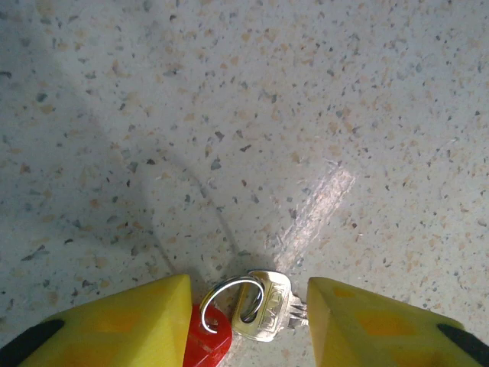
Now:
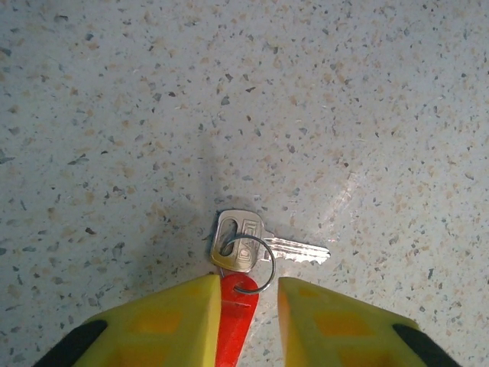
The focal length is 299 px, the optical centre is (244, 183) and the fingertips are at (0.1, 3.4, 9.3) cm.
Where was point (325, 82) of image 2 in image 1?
[330, 133]
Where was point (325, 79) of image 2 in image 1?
[330, 129]
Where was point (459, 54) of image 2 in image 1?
[473, 90]
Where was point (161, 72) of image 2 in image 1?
[136, 135]
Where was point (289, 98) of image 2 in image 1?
[290, 155]
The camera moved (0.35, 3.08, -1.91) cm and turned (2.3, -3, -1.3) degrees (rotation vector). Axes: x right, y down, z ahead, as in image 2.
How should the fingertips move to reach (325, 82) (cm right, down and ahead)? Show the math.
In image 1: (330, 133)
Lens distortion: small
With the camera's turn undone = (330, 133) rotated by (-2.3, 3, 1.3) degrees = (348, 147)
Parallax in y = 147 − 82 = 65 px
Pixels from centre = 147 − 183 = -36 px
Depth = (focal length × move down − pixels from centre × move ahead) / parallax = (299 × 3.08 − (-36) × (-1.91)) / 65 = (920.92 − 68.76) / 65 = 852.16 / 65 = 13.1 cm
Right of the camera = (x − centre x) × depth / focal length = (325 − 244) × 13.1 / 299 = 3.5 cm
Down from the camera = (y − centre y) × depth / focal length = (82 − 183) × 13.1 / 299 = -4.4 cm
From the fingertips = (right, down, depth) − fingertips = (3.5, -4.4, 13.1) − (0.1, 3.4, 9.3) = (3.4, -7.8, 3.8) cm
Would the fingertips close on that exact spot? no
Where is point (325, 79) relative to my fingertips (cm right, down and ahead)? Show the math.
In image 1: (330, 129)
Lens distortion: small
With the camera's turn undone = (330, 129) rotated by (-2.3, 3, 1.3) degrees = (348, 143)
Parallax in y = 143 − 79 = 64 px
Pixels from centre = 143 − 183 = -40 px
Depth = (focal length × move down − pixels from centre × move ahead) / parallax = (299 × 3.08 − (-40) × (-1.91)) / 64 = (920.92 − 76.4) / 64 = 844.52 / 64 = 13.2 cm
Right of the camera = (x − centre x) × depth / focal length = (325 − 244) × 13.2 / 299 = 3.6 cm
Down from the camera = (y − centre y) × depth / focal length = (79 − 183) × 13.2 / 299 = -4.6 cm
From the fingertips = (right, down, depth) − fingertips = (3.6, -4.6, 13.2) − (0.1, 3.4, 9.3) = (3.5, -8.0, 3.9) cm
Would the fingertips close on that exact spot? no
